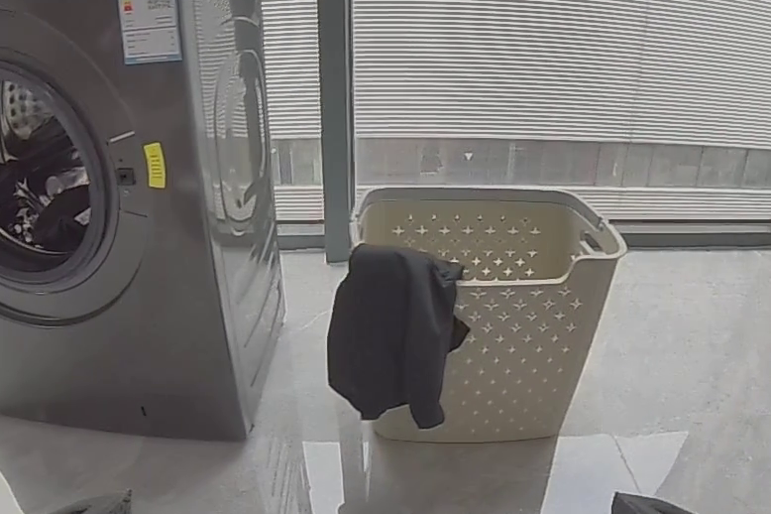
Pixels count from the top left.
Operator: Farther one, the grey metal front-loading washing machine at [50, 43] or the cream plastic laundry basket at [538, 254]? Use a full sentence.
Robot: Of the grey metal front-loading washing machine at [50, 43] and the cream plastic laundry basket at [538, 254], the one farther from the camera is the cream plastic laundry basket.
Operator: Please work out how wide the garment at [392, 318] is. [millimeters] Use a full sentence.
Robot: To fit around the garment at [392, 318], the fingers should spread 161 mm.
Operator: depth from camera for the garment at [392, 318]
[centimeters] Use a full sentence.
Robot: In this image, the depth of the garment at [392, 318] is roughly 62.6 cm.
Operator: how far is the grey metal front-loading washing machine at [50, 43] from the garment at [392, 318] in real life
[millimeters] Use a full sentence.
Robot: The distance from the garment at [392, 318] to the grey metal front-loading washing machine at [50, 43] is 525 mm.
